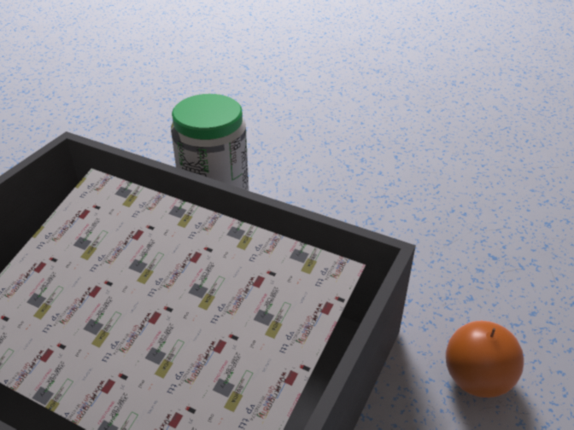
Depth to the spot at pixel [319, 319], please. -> I'd say 487 mm.
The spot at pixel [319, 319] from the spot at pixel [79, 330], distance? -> Straight line: 198 mm.
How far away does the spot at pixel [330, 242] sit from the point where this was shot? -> It's roughly 576 mm from the lens.
